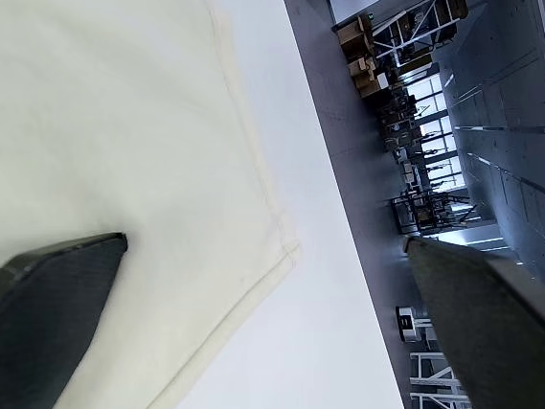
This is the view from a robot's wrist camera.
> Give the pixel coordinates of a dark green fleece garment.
No dark green fleece garment visible
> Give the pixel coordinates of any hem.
column 264, row 184
